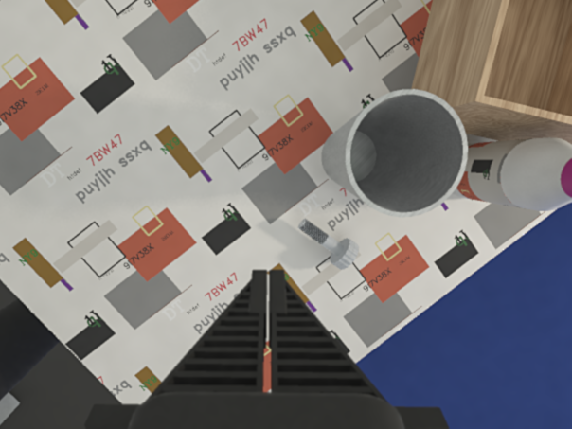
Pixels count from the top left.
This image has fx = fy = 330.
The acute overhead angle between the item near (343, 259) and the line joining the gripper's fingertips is 35°.
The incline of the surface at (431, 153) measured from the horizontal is 84°.
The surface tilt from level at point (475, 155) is 90°.
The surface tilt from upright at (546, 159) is 30°.
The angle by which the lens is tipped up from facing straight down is 12°.
